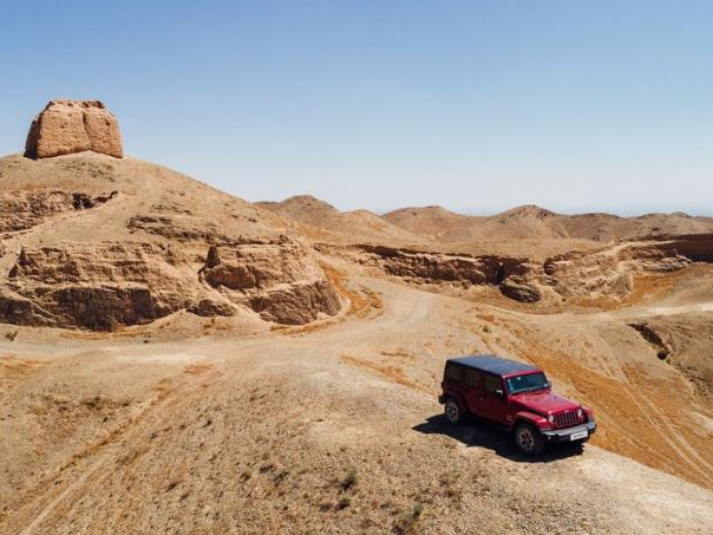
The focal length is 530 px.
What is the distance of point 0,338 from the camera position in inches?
1139

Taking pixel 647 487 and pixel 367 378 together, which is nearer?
pixel 647 487

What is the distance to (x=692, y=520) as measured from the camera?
1138 centimetres

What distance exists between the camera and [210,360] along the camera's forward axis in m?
27.3

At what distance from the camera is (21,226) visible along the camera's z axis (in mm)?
42592

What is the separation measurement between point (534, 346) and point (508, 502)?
2744cm

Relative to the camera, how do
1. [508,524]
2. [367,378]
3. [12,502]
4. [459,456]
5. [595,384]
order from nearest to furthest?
[508,524] → [459,456] → [12,502] → [367,378] → [595,384]

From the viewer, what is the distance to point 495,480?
12471 mm

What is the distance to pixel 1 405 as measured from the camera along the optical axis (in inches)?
884

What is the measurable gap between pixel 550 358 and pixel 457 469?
80.8 feet

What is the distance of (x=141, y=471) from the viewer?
17757 mm

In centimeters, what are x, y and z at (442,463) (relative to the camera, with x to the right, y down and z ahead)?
(219, 502, 1363)

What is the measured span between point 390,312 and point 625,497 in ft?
100

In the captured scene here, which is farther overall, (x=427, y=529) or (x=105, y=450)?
(x=105, y=450)

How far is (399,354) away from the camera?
31.2m

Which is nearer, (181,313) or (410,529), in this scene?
(410,529)

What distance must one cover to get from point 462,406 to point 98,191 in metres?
39.6

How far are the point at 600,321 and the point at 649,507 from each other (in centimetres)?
3397

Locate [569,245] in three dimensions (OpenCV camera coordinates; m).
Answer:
(23.65, -2.47, 59.09)

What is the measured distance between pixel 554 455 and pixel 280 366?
1365 centimetres

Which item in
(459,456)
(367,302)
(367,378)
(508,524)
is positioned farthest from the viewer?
(367,302)

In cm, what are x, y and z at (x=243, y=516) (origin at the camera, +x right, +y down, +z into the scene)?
(-294, 649, 1389)

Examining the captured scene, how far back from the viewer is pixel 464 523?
442 inches
